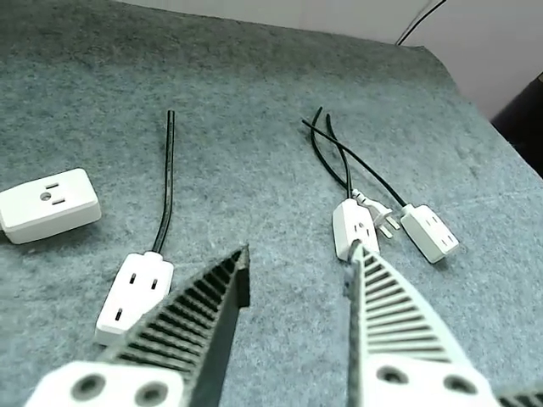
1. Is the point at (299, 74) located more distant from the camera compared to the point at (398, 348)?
Yes
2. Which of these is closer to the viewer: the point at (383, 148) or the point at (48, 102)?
point at (48, 102)
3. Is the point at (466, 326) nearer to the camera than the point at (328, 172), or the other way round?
point at (466, 326)
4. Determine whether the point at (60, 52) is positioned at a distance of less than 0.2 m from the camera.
No
